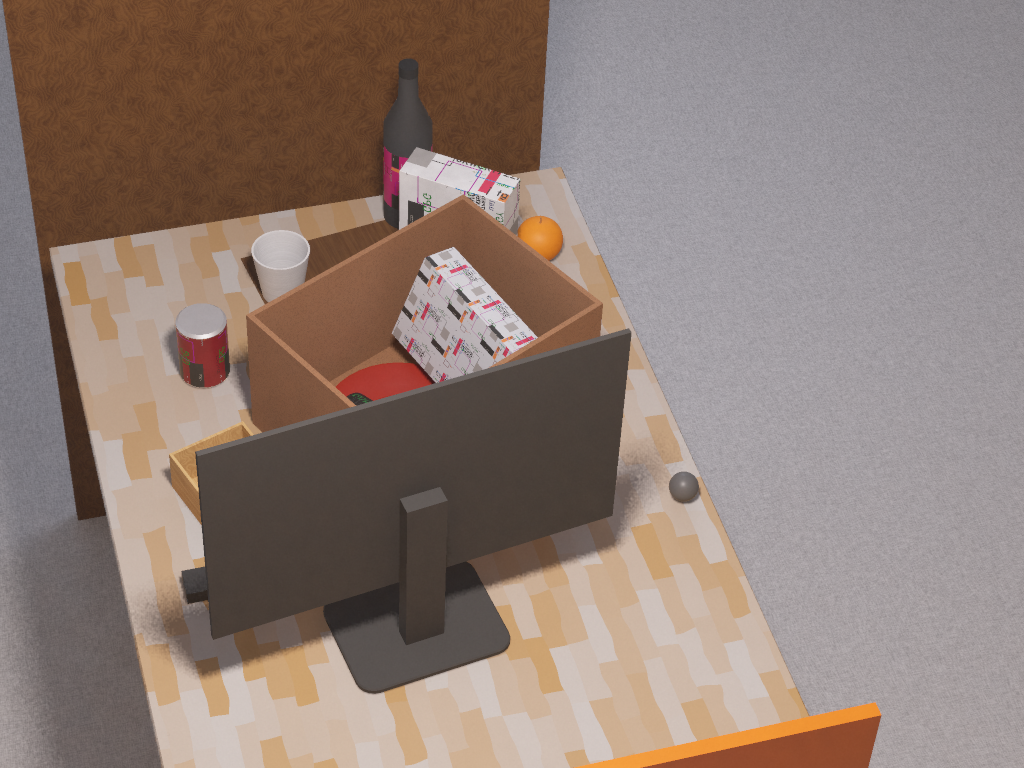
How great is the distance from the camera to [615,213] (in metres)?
4.987

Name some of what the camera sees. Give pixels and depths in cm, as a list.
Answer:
- ball (683,486): 332.0 cm
- cup (280,262): 361.6 cm

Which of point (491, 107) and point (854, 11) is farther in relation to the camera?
point (854, 11)

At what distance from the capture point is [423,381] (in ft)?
11.388

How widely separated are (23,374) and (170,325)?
112.6 cm

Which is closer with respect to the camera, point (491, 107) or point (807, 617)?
point (491, 107)

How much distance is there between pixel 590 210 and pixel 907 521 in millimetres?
1028

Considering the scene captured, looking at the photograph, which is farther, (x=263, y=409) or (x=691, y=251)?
(x=691, y=251)

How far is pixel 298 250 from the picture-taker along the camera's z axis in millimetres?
3592

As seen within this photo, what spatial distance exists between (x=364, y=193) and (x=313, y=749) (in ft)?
4.014

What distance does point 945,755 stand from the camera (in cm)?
404.6

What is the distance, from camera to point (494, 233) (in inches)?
134.99

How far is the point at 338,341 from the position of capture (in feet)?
11.288

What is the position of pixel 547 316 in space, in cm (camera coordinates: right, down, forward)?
(5.2, -9.8, 342.5)

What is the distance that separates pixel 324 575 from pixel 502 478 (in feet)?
0.851

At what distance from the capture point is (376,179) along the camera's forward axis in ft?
12.952

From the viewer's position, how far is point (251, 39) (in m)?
3.669

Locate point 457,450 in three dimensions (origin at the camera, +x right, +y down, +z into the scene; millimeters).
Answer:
(-68, 83, 2946)
